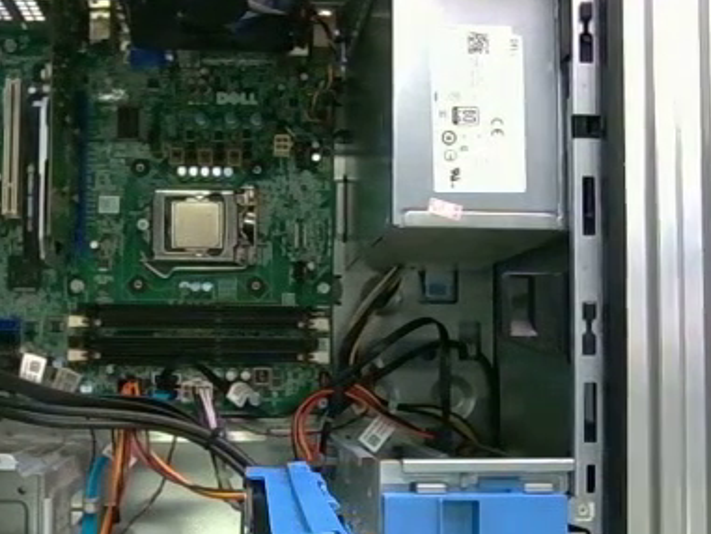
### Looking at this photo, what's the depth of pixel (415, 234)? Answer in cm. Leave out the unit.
36.0

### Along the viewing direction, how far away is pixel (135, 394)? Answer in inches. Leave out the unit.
16.2

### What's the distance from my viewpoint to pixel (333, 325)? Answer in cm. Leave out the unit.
47.1

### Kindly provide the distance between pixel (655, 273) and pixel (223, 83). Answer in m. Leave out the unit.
0.318

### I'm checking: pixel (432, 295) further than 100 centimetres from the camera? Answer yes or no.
no

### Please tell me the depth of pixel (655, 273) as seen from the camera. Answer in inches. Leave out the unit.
21.0

